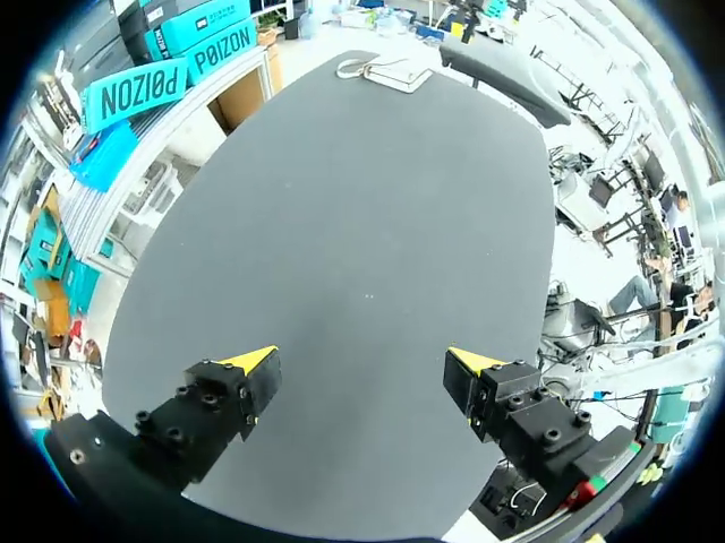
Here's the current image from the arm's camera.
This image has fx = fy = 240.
Operator: depth from camera for the bag @ [395, 76]
(in centimetres)
Robot: 49.5 centimeters
Operator: Compute the depth of the point at [519, 182] in camera coordinates. (in centimetres)
Robot: 41.1 centimeters
Operator: What's the distance from my viewpoint to the point at [493, 448], in centimetres?
Robot: 25.3 centimeters
Operator: Of the point at [487, 173] and the point at [435, 436], which has the smaller depth?
Robot: the point at [435, 436]
